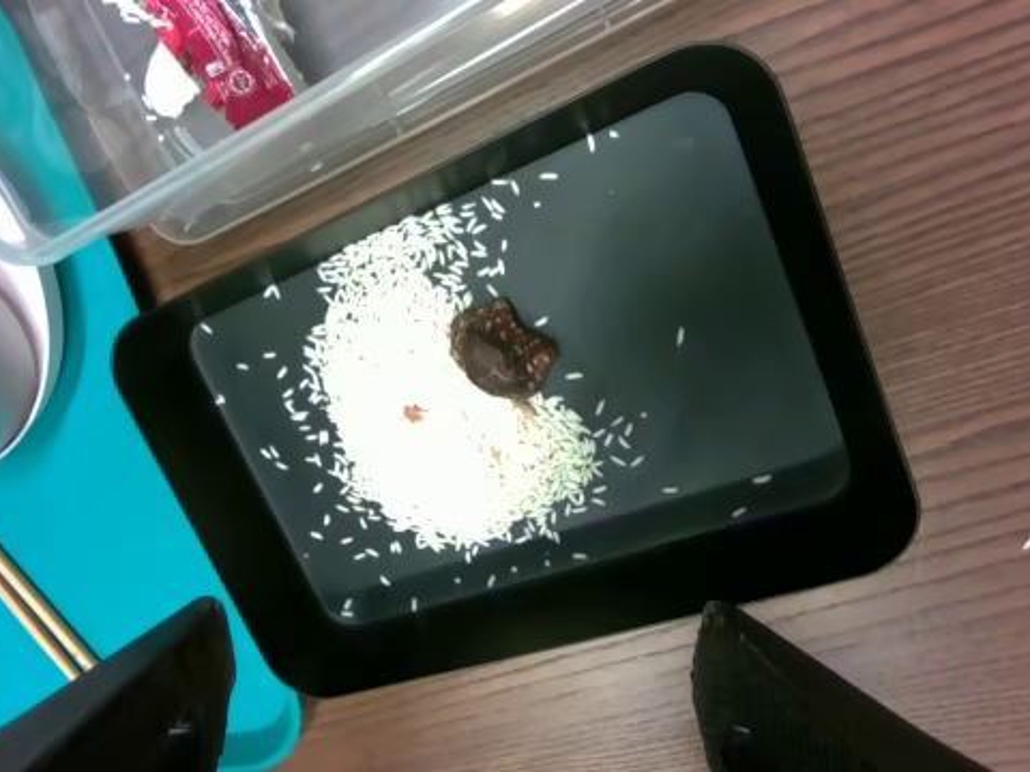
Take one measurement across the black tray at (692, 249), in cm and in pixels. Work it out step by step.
True size ~ 19.2 cm
Edges: (428, 173), (583, 637)
Size in the image = sqrt((583 - 428)**2 + (637 - 173)**2) = 489 px
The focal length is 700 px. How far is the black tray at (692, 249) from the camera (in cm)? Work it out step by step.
Distance = focal length * true size / size in the image = 700 * 19.2 / 489 = 27.5 cm
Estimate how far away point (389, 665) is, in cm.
31.7
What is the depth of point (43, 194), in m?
0.230
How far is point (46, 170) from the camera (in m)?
0.268
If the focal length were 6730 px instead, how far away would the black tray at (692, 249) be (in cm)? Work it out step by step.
Distance = focal length * true size / size in the image = 6730 * 19.2 / 489 = 264.2 cm
